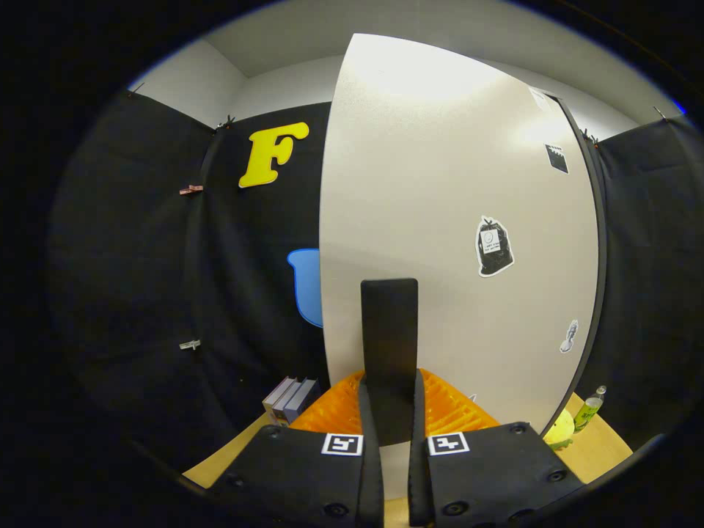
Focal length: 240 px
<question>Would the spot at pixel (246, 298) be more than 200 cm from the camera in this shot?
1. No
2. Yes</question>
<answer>1</answer>
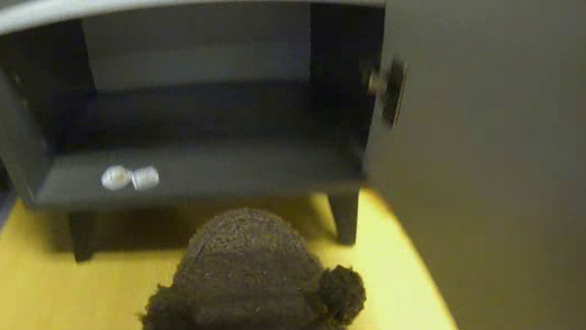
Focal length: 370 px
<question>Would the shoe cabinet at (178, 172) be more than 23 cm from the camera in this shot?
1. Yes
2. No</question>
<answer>1</answer>
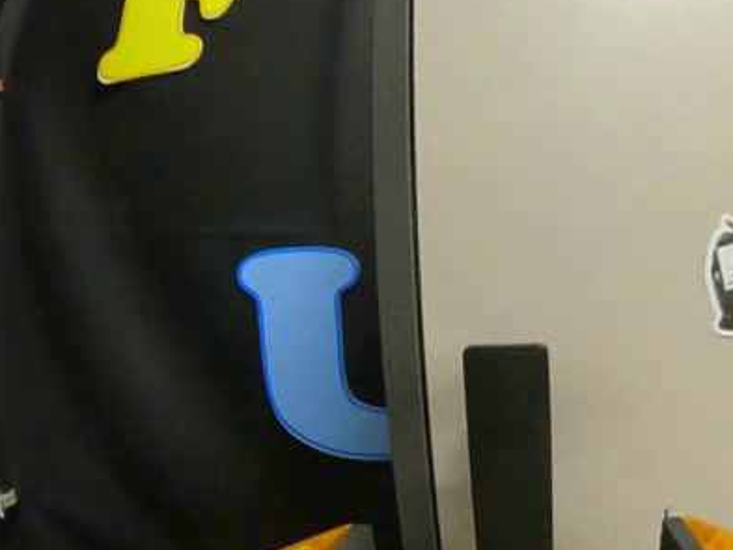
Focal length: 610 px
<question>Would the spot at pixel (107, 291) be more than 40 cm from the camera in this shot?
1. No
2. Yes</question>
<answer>2</answer>
